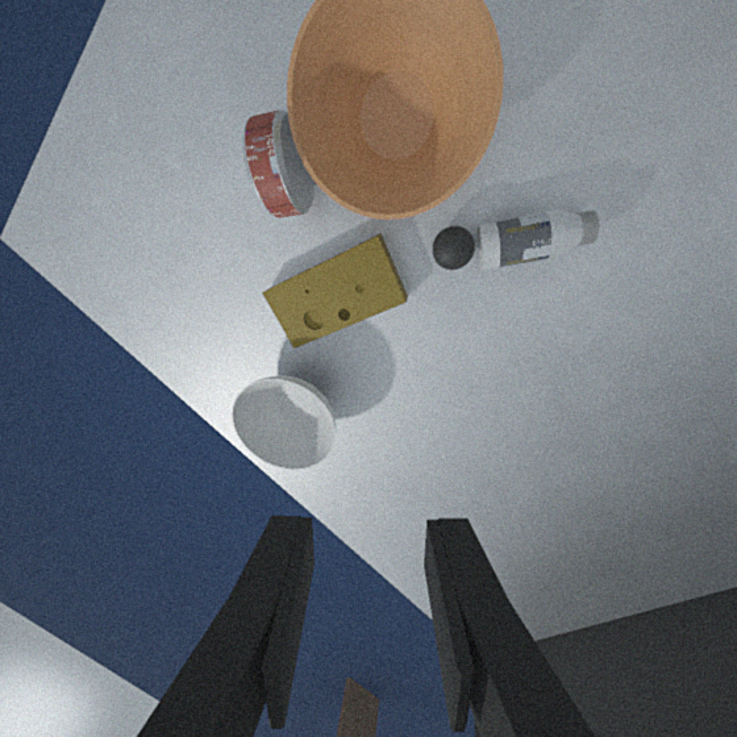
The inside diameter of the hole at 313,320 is 1.0 inches.
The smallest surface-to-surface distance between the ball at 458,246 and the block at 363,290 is 1.7 inches.
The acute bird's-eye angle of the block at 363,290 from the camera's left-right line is 25 deg.
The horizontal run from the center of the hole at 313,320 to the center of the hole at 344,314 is 1.5 inches.
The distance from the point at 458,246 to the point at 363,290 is 4.3 inches.
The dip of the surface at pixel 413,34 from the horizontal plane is 51 deg.
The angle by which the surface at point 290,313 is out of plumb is 90 deg.
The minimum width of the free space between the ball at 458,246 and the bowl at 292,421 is 7.8 inches.
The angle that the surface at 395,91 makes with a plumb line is 90 deg.
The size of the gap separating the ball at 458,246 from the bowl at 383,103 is 1.6 inches.
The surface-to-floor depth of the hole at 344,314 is 0.3 inches.
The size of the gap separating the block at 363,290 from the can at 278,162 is 2.0 inches.
